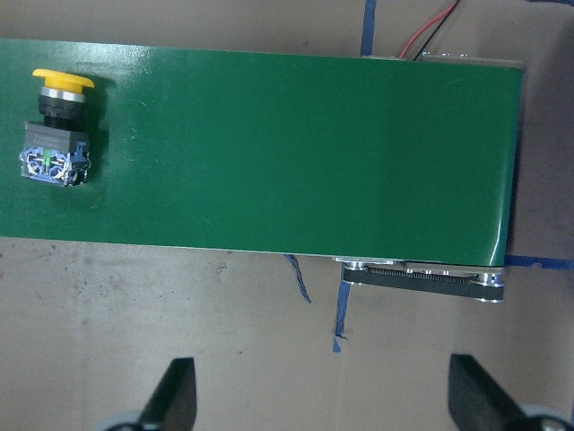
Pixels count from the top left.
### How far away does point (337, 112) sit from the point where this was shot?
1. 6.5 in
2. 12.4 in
2

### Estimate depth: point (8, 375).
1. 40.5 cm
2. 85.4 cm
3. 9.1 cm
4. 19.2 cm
1

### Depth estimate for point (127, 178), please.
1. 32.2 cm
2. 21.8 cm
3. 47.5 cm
1

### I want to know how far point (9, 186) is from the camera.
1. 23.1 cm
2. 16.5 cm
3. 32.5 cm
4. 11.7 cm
3

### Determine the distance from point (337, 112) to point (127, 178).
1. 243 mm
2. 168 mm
2

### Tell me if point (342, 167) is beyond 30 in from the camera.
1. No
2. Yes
1

